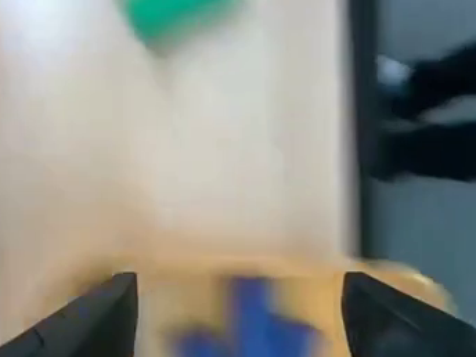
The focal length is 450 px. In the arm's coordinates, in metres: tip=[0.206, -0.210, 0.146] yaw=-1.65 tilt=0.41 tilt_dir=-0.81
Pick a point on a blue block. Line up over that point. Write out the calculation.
Blue block: at (202, 356)
Where the gripper would land: (146, 237)
Offset right in the picture ≈ 0.032 m
Offset up in the picture ≈ -0.070 m
Picture right, in the arm's axes = (cos(yaw), sin(yaw)) = (cos(-1.65), sin(-1.65)) = (-0.079, -0.997)
Picture up, in the arm's axes = (-sin(yaw), cos(yaw)) = (0.997, -0.079)
Move = offset right × picture right + offset up × picture up = 0.032 × (-0.079, -0.997) + (-0.070) × (0.997, -0.079) = (-0.072, -0.026) m
Target = tip + move = (0.206, -0.210) + (-0.072, -0.026) = (0.134, -0.236) m
Distance to move = √((-0.072)² + (-0.026)²) = 0.077 m
Lined up before moving (within 0.02 m)? 0.077 ≥ 0.02, so no
